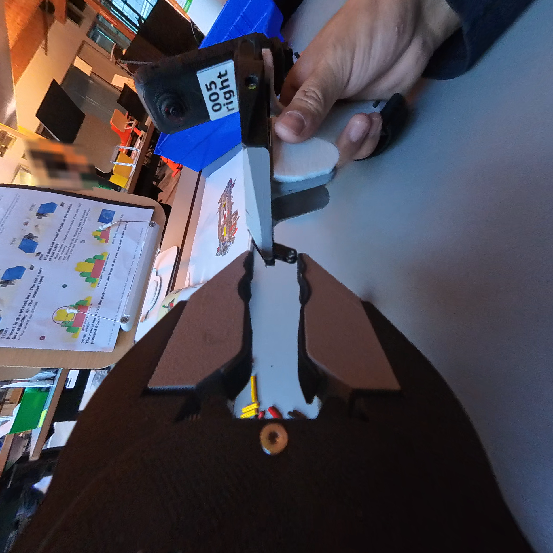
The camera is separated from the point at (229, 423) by 5.2 cm.
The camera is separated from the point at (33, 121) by 486.0 cm.
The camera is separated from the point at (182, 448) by 4.8 cm.
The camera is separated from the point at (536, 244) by 11.9 cm.
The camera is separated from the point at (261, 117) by 13.7 cm.
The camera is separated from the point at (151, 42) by 205.9 cm.
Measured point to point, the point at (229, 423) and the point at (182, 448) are 1.0 cm apart.
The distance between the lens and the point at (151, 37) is 206.2 cm.
